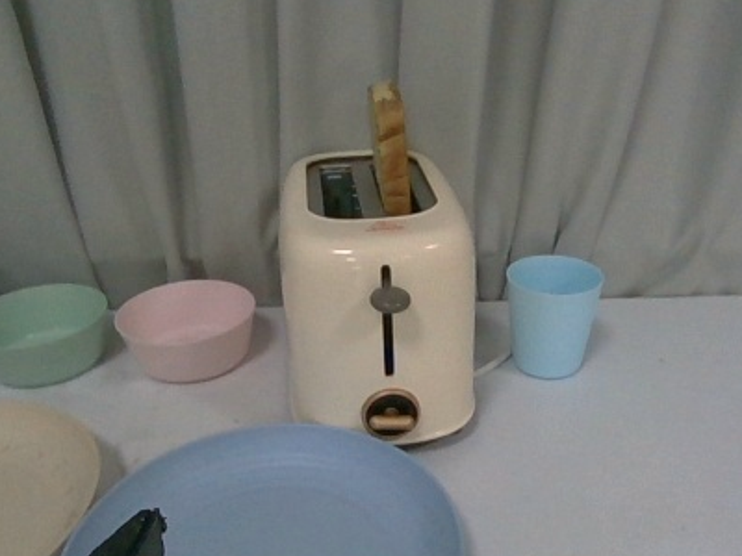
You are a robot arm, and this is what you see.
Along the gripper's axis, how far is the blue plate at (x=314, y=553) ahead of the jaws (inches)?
That'd be 10in.

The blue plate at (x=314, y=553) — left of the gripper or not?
Yes.

